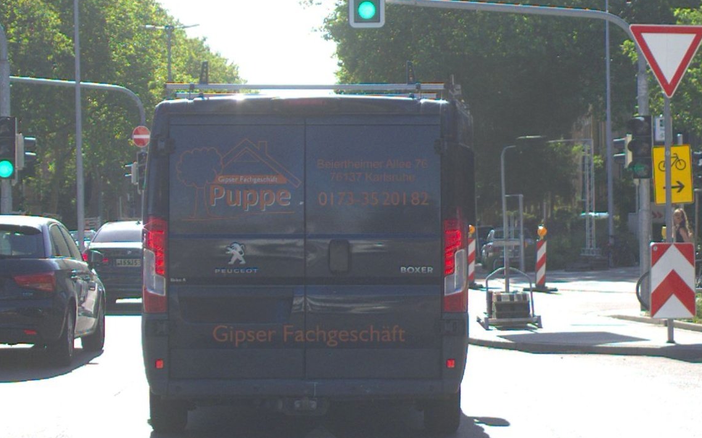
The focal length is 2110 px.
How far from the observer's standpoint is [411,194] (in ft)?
41.5

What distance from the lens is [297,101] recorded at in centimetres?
1258

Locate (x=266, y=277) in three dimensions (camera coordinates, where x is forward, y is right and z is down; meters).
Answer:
(12.62, -0.50, 0.35)

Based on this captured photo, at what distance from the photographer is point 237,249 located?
12632 mm

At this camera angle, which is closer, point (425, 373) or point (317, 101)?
point (425, 373)

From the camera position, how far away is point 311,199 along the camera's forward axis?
41.5ft

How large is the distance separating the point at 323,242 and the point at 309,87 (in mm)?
1016

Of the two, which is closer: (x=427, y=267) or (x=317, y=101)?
(x=427, y=267)

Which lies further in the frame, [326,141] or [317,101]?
[317,101]

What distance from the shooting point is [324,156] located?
12658 millimetres

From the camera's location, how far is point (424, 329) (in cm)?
1266

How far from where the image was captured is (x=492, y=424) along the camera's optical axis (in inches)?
572

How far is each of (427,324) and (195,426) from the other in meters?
1.72

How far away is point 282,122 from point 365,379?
1.61 m

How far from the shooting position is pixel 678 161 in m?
32.3

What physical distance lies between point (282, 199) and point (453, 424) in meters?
1.88

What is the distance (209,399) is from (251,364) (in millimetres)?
325

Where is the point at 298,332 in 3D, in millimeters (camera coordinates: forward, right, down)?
(12596, -312, 671)

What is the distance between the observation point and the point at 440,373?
12677 mm

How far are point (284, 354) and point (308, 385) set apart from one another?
24 centimetres

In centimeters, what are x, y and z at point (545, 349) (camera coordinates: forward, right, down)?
(2251, 207, 139)
